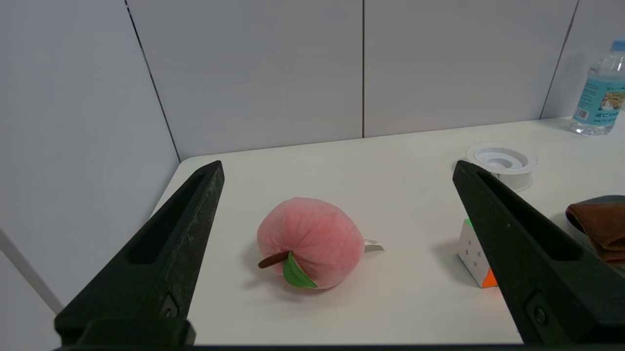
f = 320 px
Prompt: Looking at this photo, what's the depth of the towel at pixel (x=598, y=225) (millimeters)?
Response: 348

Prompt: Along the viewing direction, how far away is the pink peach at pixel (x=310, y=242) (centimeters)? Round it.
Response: 32

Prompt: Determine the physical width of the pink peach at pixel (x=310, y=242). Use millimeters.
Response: 110

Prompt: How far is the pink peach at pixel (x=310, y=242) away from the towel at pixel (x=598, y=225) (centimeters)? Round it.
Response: 32

